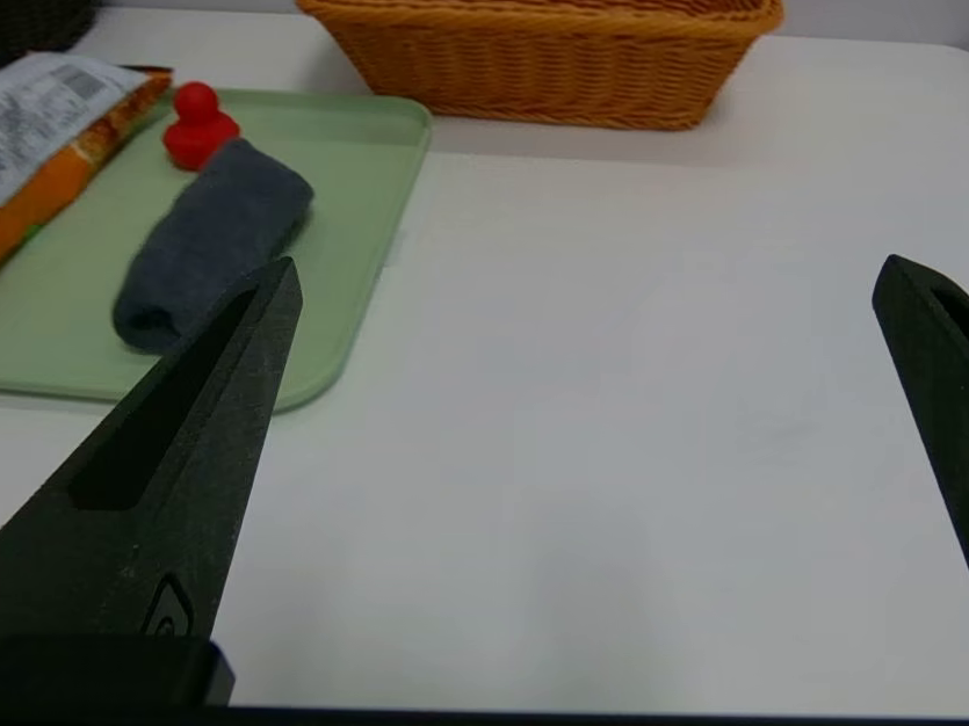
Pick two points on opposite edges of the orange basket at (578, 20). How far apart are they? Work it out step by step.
Actual span ~ 26.5 cm
Edges: (303, 10), (775, 26)
Span in pixels = sqrt((775 - 303)**2 + (26 - 10)**2) = 472 px
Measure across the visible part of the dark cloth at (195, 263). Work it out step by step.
Actual span ~ 11.5 cm
Edges: (128, 344), (280, 163)
Span in pixels = sqrt((280 - 128)**2 + (344 - 163)**2) = 236 px
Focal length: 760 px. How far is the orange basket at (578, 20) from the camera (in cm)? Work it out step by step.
Distance = focal length * actual span / span in pixels = 760 * 26.5 / 472 = 42.7 cm
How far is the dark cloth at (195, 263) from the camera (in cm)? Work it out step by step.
Distance = focal length * actual span / span in pixels = 760 * 11.5 / 236 = 37.0 cm
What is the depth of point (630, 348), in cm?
35.0
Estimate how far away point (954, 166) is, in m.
0.463
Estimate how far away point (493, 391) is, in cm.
33.2
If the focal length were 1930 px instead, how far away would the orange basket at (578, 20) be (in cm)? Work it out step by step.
Distance = focal length * actual span / span in pixels = 1930 * 26.5 / 472 = 108.4 cm
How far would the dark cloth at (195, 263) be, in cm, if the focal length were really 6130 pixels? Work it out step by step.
Distance = focal length * actual span / span in pixels = 6130 * 11.5 / 236 = 298.7 cm
